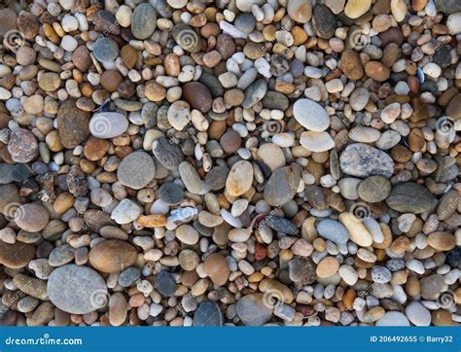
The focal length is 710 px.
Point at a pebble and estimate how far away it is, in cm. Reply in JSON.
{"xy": [77, 289], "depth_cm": 63.7}
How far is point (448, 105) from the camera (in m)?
0.644
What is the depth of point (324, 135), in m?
0.639
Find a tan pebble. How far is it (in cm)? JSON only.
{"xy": [356, 229], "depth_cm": 63.8}
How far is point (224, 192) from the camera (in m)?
0.646
